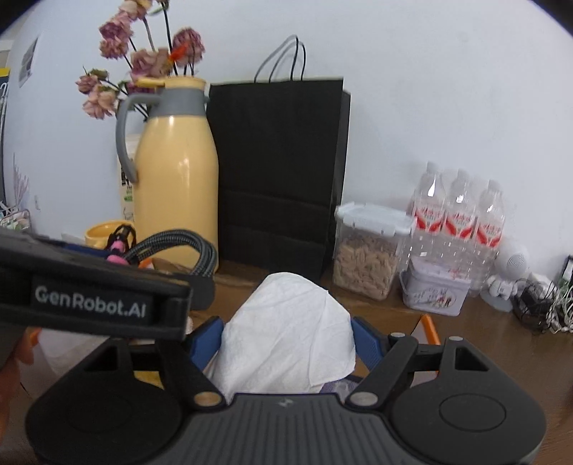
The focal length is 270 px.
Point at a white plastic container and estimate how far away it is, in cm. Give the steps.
Location: (371, 236)
Edges: (337, 237), (400, 259)
Size in the image = √((400 − 337)² + (259 − 237)²) = 67 px
Real size ≈ 10.1 cm
Distance = focal length × real size ÷ size in the image = 270 × 10.1 ÷ 67 = 40.7 cm
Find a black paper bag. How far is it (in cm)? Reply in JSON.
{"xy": [281, 136], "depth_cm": 39.0}
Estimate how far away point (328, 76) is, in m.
0.418
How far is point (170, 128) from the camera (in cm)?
30.6
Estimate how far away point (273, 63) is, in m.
0.434
